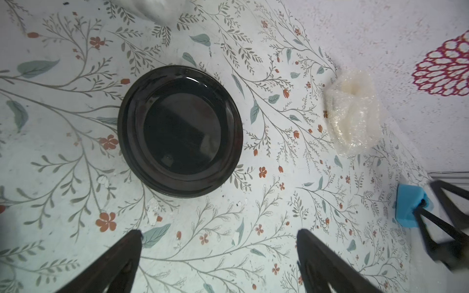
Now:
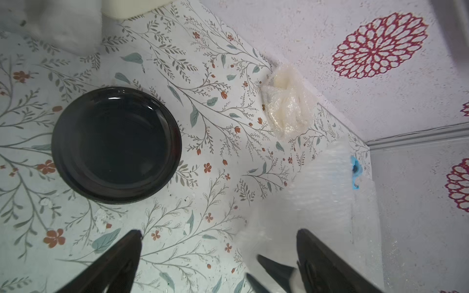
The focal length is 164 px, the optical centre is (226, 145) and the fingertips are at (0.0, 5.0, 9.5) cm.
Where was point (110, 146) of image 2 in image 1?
[172, 130]
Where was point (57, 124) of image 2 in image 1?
[125, 97]
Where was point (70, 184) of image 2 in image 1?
[130, 164]
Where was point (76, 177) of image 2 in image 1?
[137, 157]
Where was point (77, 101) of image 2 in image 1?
[147, 76]
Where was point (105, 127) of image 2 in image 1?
[170, 109]
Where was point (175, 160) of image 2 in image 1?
[235, 158]
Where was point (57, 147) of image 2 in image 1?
[123, 121]
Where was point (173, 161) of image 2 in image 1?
[232, 158]
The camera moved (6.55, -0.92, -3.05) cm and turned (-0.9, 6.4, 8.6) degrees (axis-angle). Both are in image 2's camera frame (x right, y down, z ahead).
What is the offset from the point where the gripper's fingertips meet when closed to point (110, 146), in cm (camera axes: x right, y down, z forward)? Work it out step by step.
Match in image 1: (172, 130)
Lens distortion: small
Without the rotation = (172, 130) rotated by (0.9, -6.4, -8.6) degrees = (149, 137)
Shift in x = 149 - 110 = 39 px
Pixels from centre = 149 - 226 = -77 px
Depth = (focal length * move right - pixels from centre * move ahead) / shift = (164 * 6.55 - (-77) * (-3.05)) / 39 = (1074.2 - 234.85) / 39 = 839.35 / 39 = 21.5 cm
Right of the camera = (x - centre x) * depth / focal length = (110 - 226) * 21.5 / 164 = -15.2 cm
Down from the camera = (y - centre y) * depth / focal length = (146 - 145) * 21.5 / 164 = 0.1 cm
From the fingertips = (right, down, depth) - fingertips = (-15.2, 0.1, 21.5) - (0.0, 5.0, 9.5) = (-15.2, -4.9, 12.0) cm
Between the fingers? no
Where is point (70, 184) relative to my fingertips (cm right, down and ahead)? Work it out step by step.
Match in image 1: (130, 164)
Lens distortion: small
Without the rotation = (130, 164) rotated by (0.9, -6.4, -8.6) degrees = (108, 179)
Shift in x = 108 - 70 = 38 px
Pixels from centre = 108 - 226 = -118 px
Depth = (focal length * move right - pixels from centre * move ahead) / shift = (164 * 6.55 - (-118) * (-3.05)) / 38 = (1074.2 - 359.9) / 38 = 714.3 / 38 = 18.8 cm
Right of the camera ~ -18.0 cm
Down from the camera ~ 4.2 cm
From the fingertips = (right, down, depth) - fingertips = (-18.0, 4.2, 18.8) - (0.0, 5.0, 9.5) = (-18.0, -0.8, 9.3) cm
Between the fingers? no
